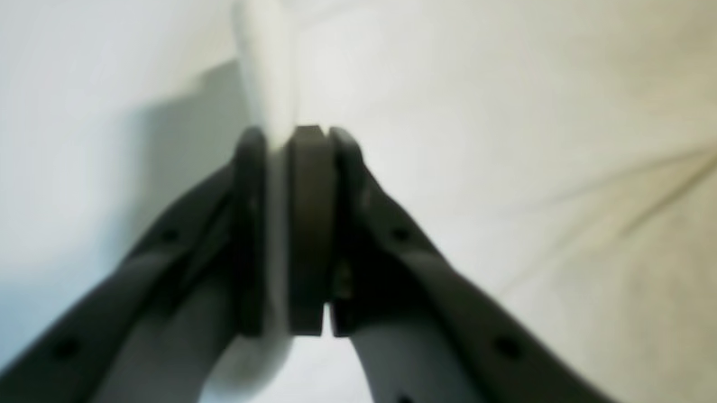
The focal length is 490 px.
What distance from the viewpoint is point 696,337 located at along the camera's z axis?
0.186 metres

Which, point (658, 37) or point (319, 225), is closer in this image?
point (319, 225)

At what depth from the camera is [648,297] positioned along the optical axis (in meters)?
0.180

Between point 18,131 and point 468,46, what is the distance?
0.153 meters

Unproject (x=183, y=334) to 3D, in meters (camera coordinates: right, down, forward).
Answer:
(-0.029, 0.022, 0.080)

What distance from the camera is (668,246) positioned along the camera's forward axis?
0.176m

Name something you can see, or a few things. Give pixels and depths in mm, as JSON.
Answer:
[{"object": "T-shirt", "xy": [607, 129], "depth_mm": 165}]

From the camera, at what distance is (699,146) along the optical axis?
0.169 metres

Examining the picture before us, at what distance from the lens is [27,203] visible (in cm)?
16.0

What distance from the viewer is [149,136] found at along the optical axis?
157 mm

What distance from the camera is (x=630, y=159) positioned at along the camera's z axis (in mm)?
168

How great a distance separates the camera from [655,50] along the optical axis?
16.1 cm

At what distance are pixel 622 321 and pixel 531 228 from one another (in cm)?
4.7

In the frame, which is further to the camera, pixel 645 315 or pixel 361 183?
pixel 645 315

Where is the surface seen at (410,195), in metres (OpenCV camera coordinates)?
(0.016, -0.002, 0.166)

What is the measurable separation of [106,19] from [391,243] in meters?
0.127

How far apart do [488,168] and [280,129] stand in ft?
0.267

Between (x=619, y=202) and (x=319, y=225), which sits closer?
(x=319, y=225)
